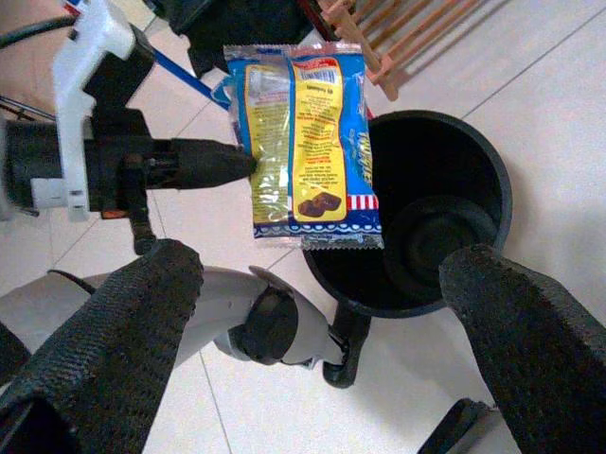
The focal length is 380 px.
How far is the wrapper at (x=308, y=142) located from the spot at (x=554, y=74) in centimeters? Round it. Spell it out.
Sixty centimetres.
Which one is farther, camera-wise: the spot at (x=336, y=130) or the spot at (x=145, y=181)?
The spot at (x=336, y=130).
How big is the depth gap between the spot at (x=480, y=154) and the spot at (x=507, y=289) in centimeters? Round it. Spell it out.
Thirty-seven centimetres.
